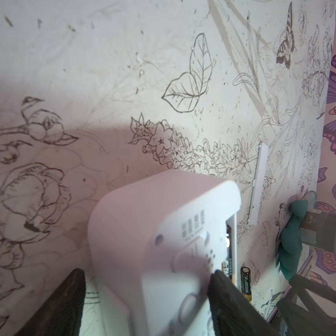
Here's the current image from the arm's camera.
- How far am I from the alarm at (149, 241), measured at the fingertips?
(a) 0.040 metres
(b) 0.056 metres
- a
